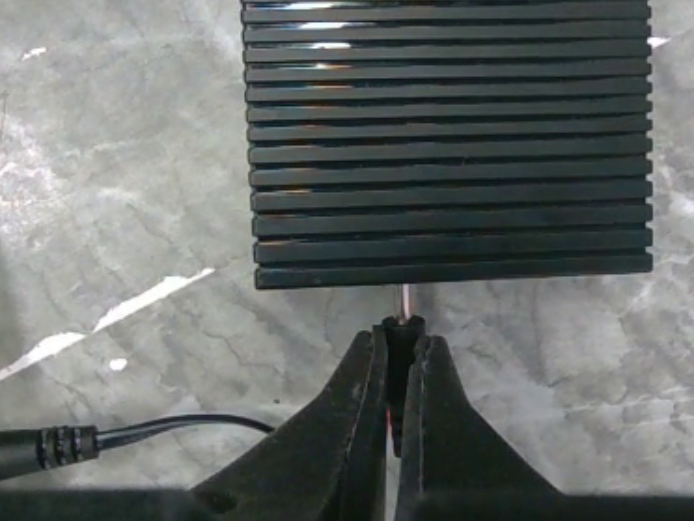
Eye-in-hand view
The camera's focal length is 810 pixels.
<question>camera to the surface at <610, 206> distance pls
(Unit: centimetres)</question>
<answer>The depth is 12.8cm.</answer>
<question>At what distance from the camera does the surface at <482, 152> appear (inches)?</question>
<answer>Depth: 5.0in.</answer>
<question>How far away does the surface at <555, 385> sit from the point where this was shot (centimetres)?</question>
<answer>Close to 16.1cm.</answer>
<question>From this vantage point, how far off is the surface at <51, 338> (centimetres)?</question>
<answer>Approximately 15.9cm.</answer>
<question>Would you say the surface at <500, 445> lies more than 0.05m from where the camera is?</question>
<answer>Yes.</answer>
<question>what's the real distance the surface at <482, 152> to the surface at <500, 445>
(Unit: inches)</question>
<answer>About 2.1in, straight-line.</answer>
